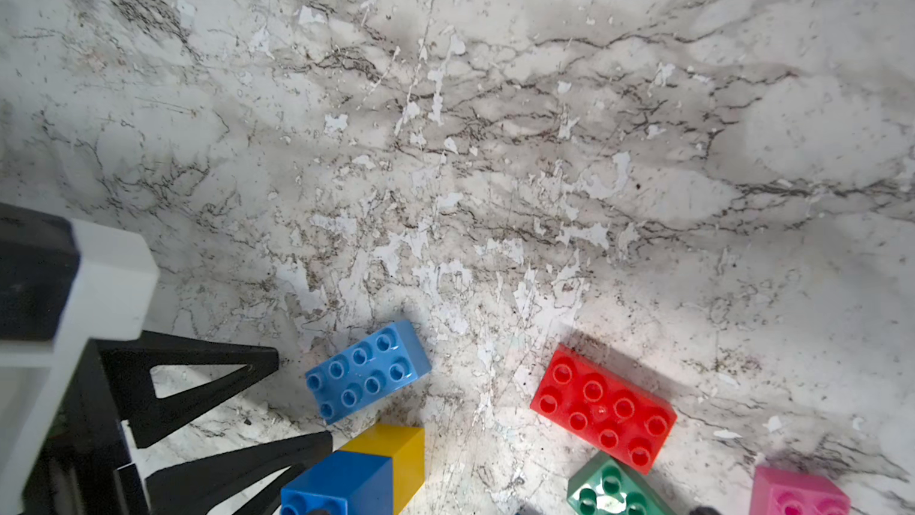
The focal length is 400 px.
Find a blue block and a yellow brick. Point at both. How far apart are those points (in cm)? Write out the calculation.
Blue block: at (383, 364), depth ~ 22.0 cm
Yellow brick: at (395, 441), depth ~ 21.8 cm
Difference in the image plane ~ 3.9 cm
Depth difference = 22.0 - 21.8 = 0.2 cm
Distance = sqrt(difference in the image plane**2 + depth difference**2) = sqrt(3.9**2 + 0.2**2) = 3.9 cm
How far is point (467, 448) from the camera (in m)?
0.233
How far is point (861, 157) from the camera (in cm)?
18.3
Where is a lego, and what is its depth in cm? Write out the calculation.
Position in the image: (587, 399)
Edge pixels: (544, 377), (663, 442)
Apparent size = sqrt((663 - 544)**2 + (442 - 377)**2) = 136 px
Real size ~ 6.3 cm
Depth = focal length * real size / apparent size = 400 * 6.3 / 136 = 18.5 cm
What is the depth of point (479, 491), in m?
0.234
